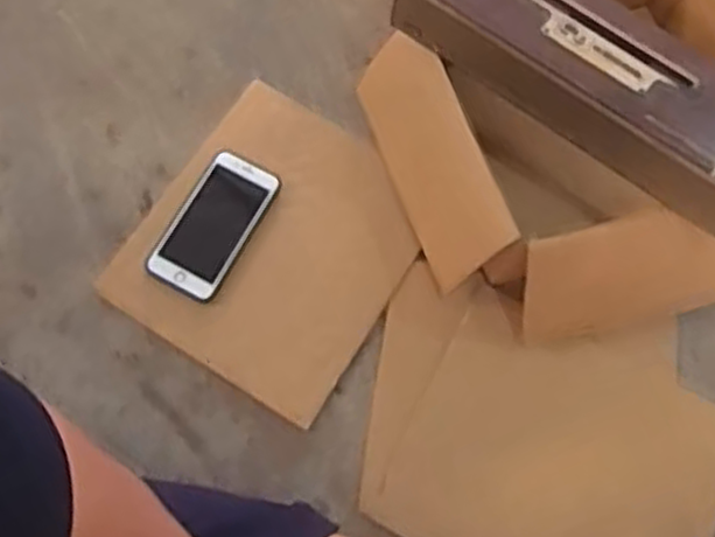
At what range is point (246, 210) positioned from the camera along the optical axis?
910 mm

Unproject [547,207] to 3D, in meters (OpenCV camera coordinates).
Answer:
(0.200, -0.066, 0.911)

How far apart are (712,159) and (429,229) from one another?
26.7cm

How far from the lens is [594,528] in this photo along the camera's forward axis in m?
0.850

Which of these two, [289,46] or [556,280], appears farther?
[289,46]

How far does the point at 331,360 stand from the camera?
87.7 centimetres

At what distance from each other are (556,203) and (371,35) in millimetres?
289

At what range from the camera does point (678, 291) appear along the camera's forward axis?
849 millimetres

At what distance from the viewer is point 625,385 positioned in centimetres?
88.0

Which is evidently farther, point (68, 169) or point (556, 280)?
point (68, 169)

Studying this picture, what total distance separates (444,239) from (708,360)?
31.1 centimetres

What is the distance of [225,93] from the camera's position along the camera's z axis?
0.960 metres

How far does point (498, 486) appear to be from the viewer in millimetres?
864

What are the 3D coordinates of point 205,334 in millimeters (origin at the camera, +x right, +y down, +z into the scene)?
(-155, 65, 876)

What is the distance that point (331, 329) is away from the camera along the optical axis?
88.6 cm

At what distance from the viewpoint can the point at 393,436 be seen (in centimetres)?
86.5

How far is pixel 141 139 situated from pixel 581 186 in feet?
1.570

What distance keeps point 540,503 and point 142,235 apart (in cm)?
48.3

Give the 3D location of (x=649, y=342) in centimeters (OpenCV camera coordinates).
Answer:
(29.1, 7.2, 88.0)

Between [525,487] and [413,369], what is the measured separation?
0.509 feet
